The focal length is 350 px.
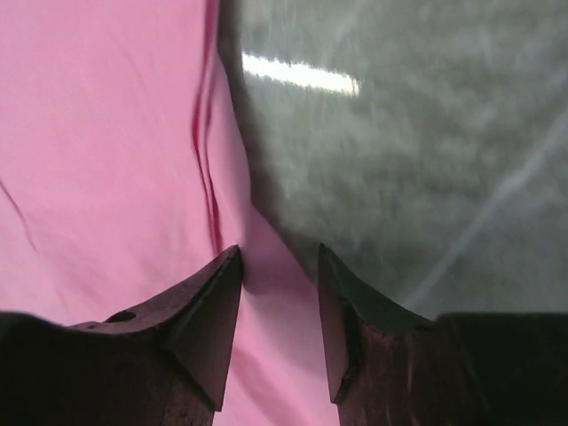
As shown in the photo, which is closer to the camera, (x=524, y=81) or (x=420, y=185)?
(x=524, y=81)

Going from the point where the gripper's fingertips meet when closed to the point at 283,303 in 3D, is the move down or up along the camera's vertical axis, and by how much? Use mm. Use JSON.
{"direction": "down", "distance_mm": 24}

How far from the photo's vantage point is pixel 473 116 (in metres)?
0.12

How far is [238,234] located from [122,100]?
0.08 metres

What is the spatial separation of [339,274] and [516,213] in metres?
0.07

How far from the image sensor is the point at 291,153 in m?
0.14

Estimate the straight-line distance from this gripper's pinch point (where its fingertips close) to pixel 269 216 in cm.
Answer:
1.8

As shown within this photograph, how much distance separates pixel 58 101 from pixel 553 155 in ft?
0.70

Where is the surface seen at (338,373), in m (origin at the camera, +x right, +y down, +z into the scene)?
(0.011, 0.038, 0.081)

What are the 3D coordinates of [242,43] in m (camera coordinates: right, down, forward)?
(-0.019, -0.065, 0.135)

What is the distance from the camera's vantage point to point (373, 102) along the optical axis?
12.5 centimetres

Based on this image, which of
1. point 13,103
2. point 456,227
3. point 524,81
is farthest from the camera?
point 13,103

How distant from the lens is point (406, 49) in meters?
0.12

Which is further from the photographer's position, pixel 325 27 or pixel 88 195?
pixel 88 195

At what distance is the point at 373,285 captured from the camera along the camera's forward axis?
0.483ft

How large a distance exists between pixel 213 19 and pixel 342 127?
6.4 cm

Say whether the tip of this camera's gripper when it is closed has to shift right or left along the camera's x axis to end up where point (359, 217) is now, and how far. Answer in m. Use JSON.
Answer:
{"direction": "right", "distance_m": 0.033}

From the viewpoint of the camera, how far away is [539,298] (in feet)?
0.41

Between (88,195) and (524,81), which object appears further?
(88,195)

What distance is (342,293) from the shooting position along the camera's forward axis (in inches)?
3.65

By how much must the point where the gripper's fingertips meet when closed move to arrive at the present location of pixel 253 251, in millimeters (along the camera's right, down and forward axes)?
(-12, 0, 7)

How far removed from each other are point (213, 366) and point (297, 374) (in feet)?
0.28

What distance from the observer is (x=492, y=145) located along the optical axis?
11.6 cm

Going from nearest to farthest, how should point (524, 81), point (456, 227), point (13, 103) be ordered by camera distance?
point (524, 81)
point (456, 227)
point (13, 103)

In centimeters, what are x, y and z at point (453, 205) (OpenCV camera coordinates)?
(5.9, -0.2, 12.6)

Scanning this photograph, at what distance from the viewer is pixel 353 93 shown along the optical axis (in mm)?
126

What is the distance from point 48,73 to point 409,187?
0.18 m
